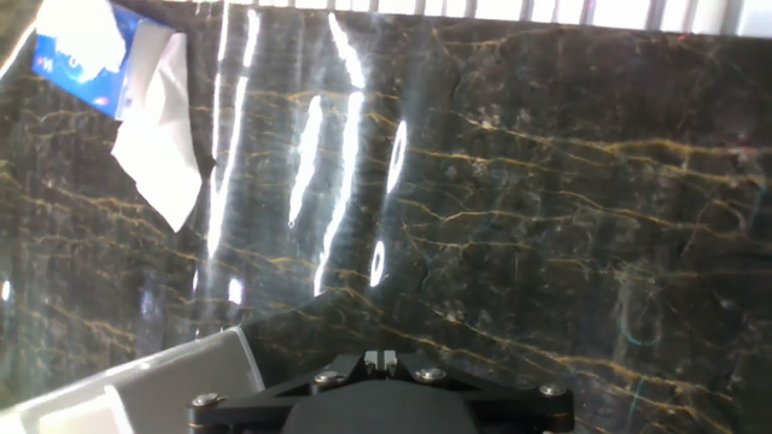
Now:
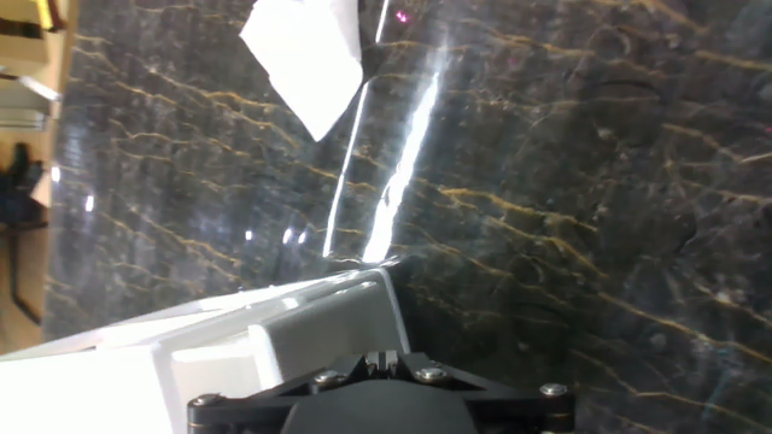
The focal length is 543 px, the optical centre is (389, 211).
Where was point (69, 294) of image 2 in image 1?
[2, 383]
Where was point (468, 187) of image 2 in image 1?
[288, 256]
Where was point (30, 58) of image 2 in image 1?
out of view
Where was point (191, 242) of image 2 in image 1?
[94, 324]
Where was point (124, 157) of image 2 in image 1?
[34, 258]
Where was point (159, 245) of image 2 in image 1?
[70, 329]
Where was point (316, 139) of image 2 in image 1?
[175, 229]
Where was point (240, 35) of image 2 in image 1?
[112, 153]
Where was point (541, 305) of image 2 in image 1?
[346, 339]
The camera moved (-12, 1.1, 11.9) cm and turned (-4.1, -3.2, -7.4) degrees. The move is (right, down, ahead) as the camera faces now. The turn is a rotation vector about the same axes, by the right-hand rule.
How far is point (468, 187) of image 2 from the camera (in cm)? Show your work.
Same point in image 1: (288, 256)
Lens distortion: small
Without the rotation = (288, 256) rotated by (4.1, 3.2, 7.4) degrees = (317, 206)
Disparity in x = 317 - 468 = -151 px
Pixels from centre = 317 - 389 = -72 px
Depth = (focal length * move right - pixels from centre * move ahead) / disparity = (543 * (-12) - (-72) * 11.9) / (-151) = (-6516 - (-856.8)) / (-151) = -5659.2 / (-151) = 37.5 cm
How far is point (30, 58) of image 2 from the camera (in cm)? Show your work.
Same point in image 1: out of view, so can't triangulate
Depth ≈ 149.4 cm
